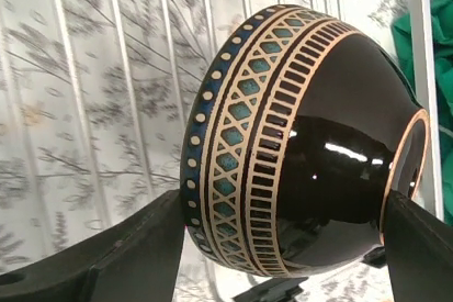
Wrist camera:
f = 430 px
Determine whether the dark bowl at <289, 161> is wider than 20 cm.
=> no
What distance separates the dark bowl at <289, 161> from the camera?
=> Maybe 12.8 cm.
